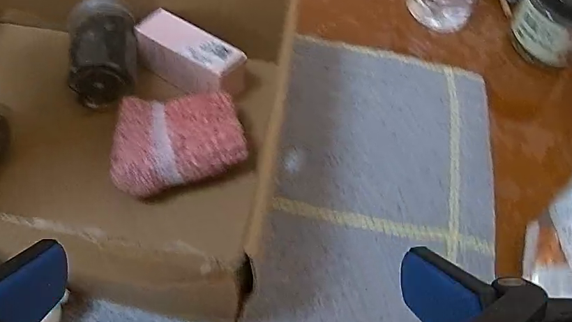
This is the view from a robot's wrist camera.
**To bring the dark jar to the pink carton @ x=194, y=58, is the motion to the right or to the left in the image?
[a] left [b] right**
b

**Please state whether the pink knitted cloth @ x=177, y=142 is down or up from the pink carton @ x=194, y=58 in the image frame.
[a] down [b] up**
a

**Ignoring left and right, is the pink knitted cloth @ x=177, y=142 up or down from the dark jar in the picture?
[a] down [b] up**
a

**Hey, can you tell me if the pink carton @ x=194, y=58 is wider than 0.02 meters?
[a] Yes [b] No**
a

